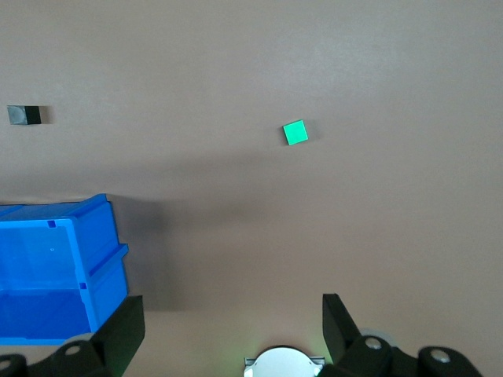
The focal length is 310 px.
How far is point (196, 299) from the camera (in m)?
0.678
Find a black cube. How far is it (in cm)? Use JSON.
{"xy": [25, 115], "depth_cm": 56.8}
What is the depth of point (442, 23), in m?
0.484
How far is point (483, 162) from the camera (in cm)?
53.6
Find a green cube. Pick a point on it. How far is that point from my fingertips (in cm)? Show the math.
Where the fingertips would meet: pixel (233, 300), depth ≈ 16.4 cm
Green cube: pixel (295, 133), depth ≈ 53.8 cm
Forward = object depth − fingertip depth = 53.8 − 16.4 = 37.4 cm
Right of the fingertips ≈ 8.6 cm
Down from the fingertips ≈ -15.8 cm
Straight-line distance = √(forward² + right² + down²) = √(37.4² + 8.6² + (-15.8)²) = 41.5 cm
